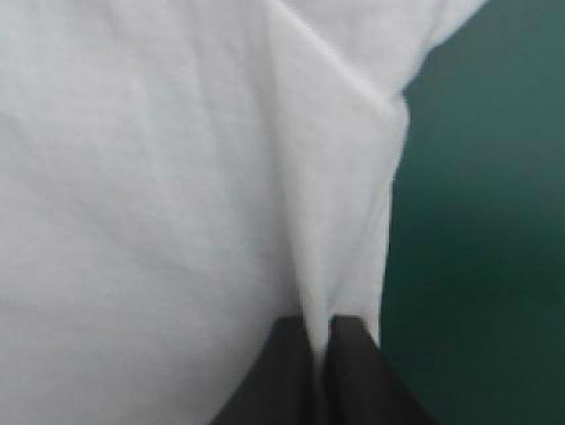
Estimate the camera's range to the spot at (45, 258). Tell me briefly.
In this image, the depth of the spot at (45, 258) is roughly 0.120m.
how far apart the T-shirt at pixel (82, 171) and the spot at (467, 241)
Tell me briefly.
The spot at (467, 241) lies at a distance from the T-shirt at pixel (82, 171) of about 0.065m.
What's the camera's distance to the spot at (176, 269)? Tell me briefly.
The estimated depth of the spot at (176, 269) from the camera is 0.120m.
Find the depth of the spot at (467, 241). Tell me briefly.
Along the camera's viewing axis, the spot at (467, 241) is 0.103m out.
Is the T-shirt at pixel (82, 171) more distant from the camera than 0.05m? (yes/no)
Yes
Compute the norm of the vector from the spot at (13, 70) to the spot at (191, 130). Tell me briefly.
A string stretched from the spot at (13, 70) to the spot at (191, 130) would measure 0.030m.
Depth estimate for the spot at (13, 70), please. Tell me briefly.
The depth of the spot at (13, 70) is 0.107m.
